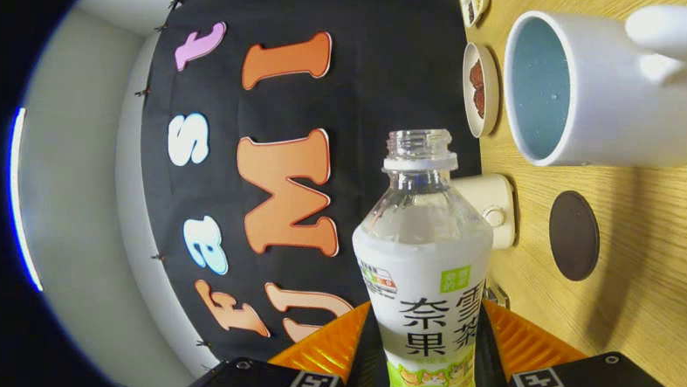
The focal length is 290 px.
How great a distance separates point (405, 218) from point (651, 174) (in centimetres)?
14.6

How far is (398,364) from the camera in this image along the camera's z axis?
0.397ft

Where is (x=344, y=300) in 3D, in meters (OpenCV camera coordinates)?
(-0.014, 0.348, 0.776)

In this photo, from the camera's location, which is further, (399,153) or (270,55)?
(270,55)

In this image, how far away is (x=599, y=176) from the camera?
14.6 centimetres

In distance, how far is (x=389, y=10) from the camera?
25.66 inches

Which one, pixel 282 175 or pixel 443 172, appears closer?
pixel 443 172

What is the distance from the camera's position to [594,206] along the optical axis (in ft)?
0.51

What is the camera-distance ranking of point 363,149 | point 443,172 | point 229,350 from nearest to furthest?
point 443,172, point 363,149, point 229,350

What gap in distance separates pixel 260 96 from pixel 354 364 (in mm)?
850

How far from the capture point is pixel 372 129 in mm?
694

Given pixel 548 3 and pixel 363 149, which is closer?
pixel 548 3

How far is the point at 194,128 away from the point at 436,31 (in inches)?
33.80

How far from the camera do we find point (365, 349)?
0.337 ft

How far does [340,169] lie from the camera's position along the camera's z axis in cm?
72.9

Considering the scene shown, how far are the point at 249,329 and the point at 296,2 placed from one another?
131.1 centimetres

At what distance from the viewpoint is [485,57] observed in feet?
1.21

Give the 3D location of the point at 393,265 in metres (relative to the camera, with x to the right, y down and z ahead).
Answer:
(0.016, 0.029, 0.096)

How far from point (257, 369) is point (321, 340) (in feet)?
0.13

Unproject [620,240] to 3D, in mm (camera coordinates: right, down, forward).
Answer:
(178, 40, 120)

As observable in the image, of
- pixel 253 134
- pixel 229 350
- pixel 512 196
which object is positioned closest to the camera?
pixel 512 196

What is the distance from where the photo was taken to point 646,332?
75 mm

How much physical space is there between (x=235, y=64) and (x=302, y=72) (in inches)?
11.44
